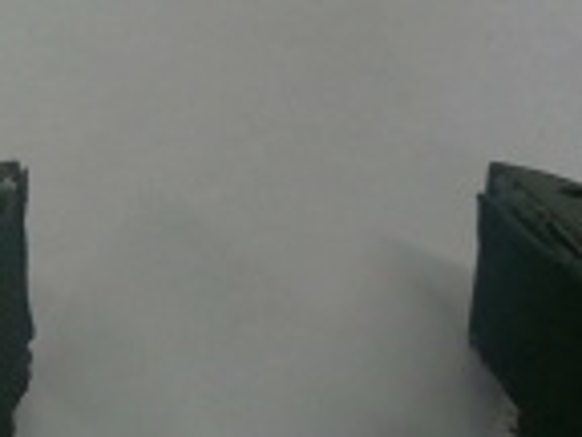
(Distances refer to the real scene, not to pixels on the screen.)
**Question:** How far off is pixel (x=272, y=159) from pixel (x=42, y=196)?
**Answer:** Approx. 3.3 centimetres.

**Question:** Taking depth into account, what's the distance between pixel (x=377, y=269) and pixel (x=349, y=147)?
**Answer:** Approx. 1.9 centimetres.

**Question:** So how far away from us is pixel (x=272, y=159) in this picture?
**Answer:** Approx. 12.7 centimetres.

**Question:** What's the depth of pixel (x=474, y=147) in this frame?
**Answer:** Approx. 13.1 centimetres.

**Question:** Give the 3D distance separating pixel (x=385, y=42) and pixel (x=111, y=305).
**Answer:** Approx. 5.8 centimetres.

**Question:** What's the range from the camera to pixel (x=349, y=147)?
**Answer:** Approx. 12.9 centimetres.

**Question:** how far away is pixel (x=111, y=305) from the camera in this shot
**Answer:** Approx. 11.7 centimetres.

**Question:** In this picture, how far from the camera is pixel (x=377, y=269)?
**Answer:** Approx. 12.2 centimetres.

